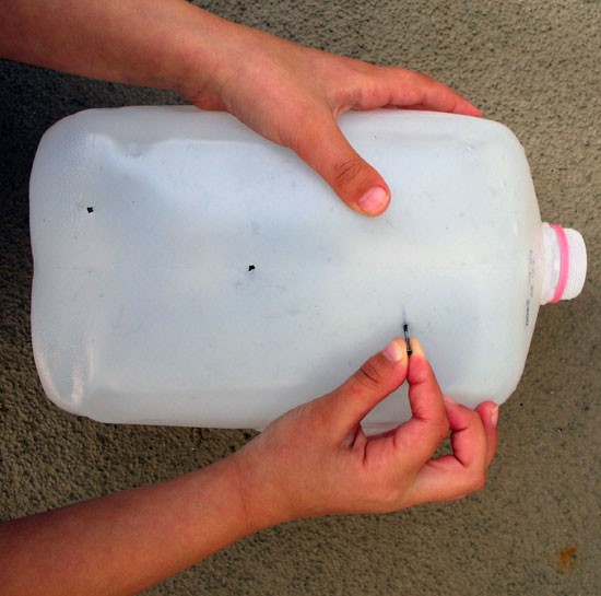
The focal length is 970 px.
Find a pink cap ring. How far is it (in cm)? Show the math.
Pixel: (562, 263)
Edges: (558, 301), (561, 226)
Size in the image = sqrt((561 - 558)^2 + (301 - 226)^2) = 75 px
Real size ≈ 3.5 cm
Distance from the camera = focal length * real size / size in the image = 970 * 3.5 / 75 = 45.3 cm
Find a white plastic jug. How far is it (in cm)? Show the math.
Pixel: (280, 265)
Edges: (35, 273), (581, 256)
Size in the image = sqrt((581 - 35)^2 + (273 - 256)^2) = 546 px
Real size ≈ 25.6 cm
Distance from the camera = focal length * real size / size in the image = 970 * 25.6 / 546 = 45.5 cm
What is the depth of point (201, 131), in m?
0.468
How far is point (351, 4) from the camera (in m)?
0.579
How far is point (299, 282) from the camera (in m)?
0.451
